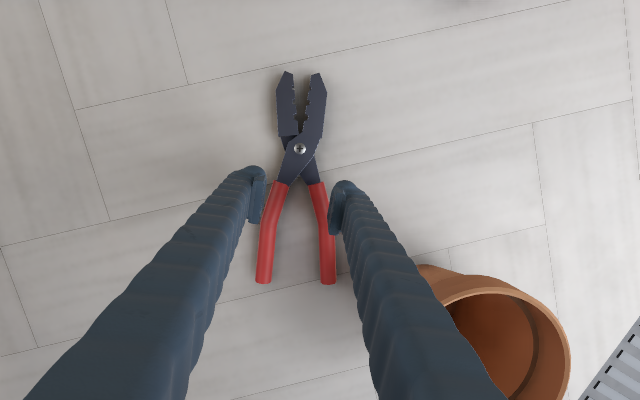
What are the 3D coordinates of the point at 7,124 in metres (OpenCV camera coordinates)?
(-0.316, -0.076, 0.327)

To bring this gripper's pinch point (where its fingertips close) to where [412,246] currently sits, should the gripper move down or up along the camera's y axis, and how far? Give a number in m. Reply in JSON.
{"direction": "down", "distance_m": 0.053}

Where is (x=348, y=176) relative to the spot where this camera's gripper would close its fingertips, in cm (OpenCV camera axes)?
(5.2, -2.5, 5.2)

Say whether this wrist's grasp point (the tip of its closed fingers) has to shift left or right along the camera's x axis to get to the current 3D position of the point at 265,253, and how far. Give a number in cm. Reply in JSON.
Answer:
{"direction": "left", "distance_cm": 3.7}

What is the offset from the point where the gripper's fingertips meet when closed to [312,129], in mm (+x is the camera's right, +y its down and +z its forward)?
(13, -72, 29)

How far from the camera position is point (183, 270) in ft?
0.350

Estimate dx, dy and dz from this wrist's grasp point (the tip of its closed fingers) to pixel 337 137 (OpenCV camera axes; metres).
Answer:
(0.040, -0.067, 0.046)

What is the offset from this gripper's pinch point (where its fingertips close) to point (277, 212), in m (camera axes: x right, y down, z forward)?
(-0.024, 0.014, 0.037)

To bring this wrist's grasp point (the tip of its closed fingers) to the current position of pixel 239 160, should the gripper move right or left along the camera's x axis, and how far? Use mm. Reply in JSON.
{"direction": "left", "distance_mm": 65}

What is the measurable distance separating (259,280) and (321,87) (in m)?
0.212

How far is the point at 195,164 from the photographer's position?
13.51 inches

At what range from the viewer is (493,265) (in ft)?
1.240

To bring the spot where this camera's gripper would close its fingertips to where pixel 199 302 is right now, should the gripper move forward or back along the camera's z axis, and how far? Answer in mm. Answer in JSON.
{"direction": "back", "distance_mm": 204}

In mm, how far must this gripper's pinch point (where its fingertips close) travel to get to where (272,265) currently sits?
93

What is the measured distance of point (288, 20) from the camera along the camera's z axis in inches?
13.01

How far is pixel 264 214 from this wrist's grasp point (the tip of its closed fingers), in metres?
0.056

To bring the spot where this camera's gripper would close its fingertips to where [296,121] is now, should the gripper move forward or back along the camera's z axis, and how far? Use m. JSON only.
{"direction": "forward", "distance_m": 0.027}

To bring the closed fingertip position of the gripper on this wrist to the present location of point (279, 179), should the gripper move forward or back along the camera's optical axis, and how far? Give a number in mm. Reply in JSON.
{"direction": "forward", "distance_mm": 34}
